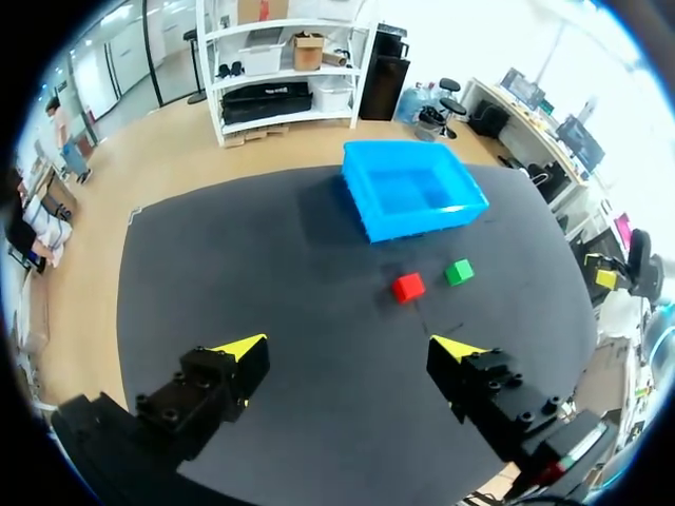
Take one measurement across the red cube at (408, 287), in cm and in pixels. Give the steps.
Actual size ≈ 3.4 cm
Edges: (402, 276), (414, 299)
Apparent size = √((414 - 402)² + (299 - 276)²) = 26 px
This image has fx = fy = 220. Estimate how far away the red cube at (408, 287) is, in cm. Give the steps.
Distance = focal length · actual size / apparent size = 220 · 3.4 / 26 = 28.8 cm
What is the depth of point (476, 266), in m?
0.35
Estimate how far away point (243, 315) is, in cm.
25.6
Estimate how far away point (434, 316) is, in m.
0.30
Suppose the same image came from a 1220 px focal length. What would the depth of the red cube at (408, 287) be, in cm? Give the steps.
Distance = focal length · actual size / apparent size = 1220 · 3.4 / 26 = 159.5 cm
